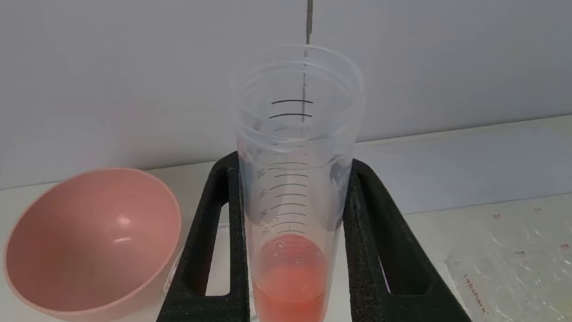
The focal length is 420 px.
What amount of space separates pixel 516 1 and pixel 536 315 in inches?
11.66

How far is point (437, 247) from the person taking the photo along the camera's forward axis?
1.381 feet

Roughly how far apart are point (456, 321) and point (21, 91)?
435mm

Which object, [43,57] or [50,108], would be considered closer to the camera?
[43,57]

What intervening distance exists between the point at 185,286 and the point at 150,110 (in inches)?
15.11

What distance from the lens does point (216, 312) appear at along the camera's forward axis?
75 millimetres

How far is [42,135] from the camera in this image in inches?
16.84

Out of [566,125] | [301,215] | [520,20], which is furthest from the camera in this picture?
[566,125]

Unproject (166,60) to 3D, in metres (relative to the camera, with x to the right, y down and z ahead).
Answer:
(-0.116, -0.097, 0.399)

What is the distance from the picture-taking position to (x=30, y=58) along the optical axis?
14.46 inches

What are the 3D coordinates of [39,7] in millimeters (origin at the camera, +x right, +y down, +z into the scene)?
(-207, -129, 340)

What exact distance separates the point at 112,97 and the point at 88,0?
0.330ft

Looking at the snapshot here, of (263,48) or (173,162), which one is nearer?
(263,48)

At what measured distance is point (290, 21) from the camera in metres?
0.398

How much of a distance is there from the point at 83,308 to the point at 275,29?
313mm

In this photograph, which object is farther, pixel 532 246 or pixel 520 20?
pixel 520 20

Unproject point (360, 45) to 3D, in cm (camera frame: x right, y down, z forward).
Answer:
(7.4, -11.6, 43.2)

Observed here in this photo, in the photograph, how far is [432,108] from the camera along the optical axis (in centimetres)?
51.4

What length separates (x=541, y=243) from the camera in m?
0.380

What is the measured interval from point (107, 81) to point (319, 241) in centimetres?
35.2

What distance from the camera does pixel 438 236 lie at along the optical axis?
0.431 meters

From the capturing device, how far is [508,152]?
1.673 feet

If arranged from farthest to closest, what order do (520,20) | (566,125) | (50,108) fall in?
(566,125) → (520,20) → (50,108)
